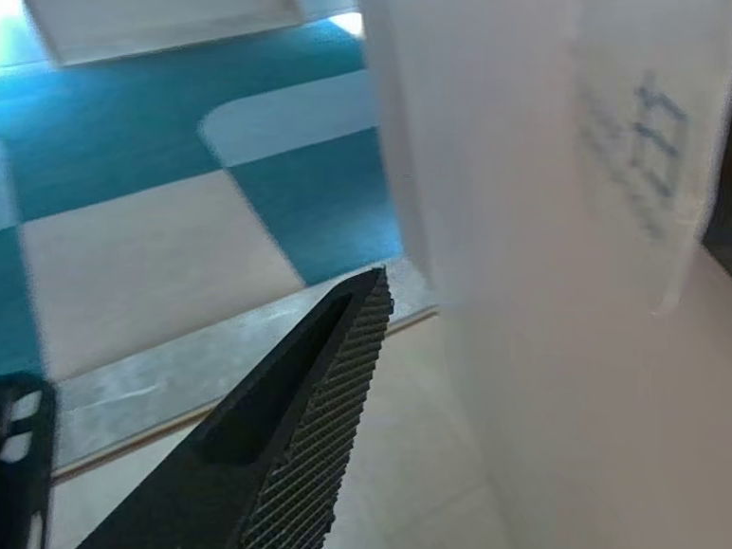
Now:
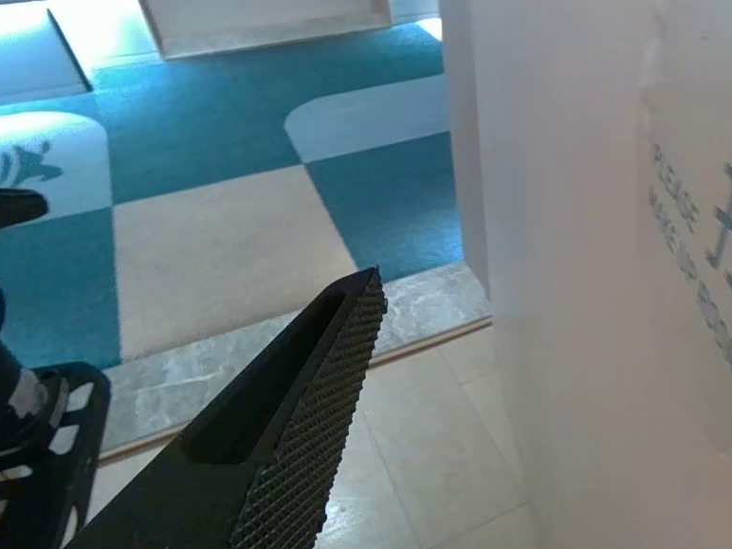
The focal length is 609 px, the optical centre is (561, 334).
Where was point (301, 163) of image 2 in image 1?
[222, 168]
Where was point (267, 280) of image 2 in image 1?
[200, 288]
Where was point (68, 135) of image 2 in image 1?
out of view
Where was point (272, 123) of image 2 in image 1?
[186, 129]
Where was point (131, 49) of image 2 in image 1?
[15, 59]
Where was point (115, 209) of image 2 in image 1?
[21, 227]
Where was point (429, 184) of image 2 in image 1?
[358, 181]
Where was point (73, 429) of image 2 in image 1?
[22, 436]
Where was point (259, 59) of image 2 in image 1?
[165, 63]
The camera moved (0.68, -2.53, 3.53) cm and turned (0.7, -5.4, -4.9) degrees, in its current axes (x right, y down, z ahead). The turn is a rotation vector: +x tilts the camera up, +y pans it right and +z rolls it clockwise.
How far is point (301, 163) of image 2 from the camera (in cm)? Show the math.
Match in image 1: (222, 168)
Lens distortion: small
Corrected for the turn = (222, 168) rotated by (-0.7, 5.4, 4.9) degrees = (309, 159)
Shift in x = 309 - 301 = 8 px, too small to triangulate
Estimated depth ≈ 187.2 cm
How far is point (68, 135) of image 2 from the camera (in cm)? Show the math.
Match in image 1: out of view, so can't triangulate
Estimated depth ≈ 201.0 cm
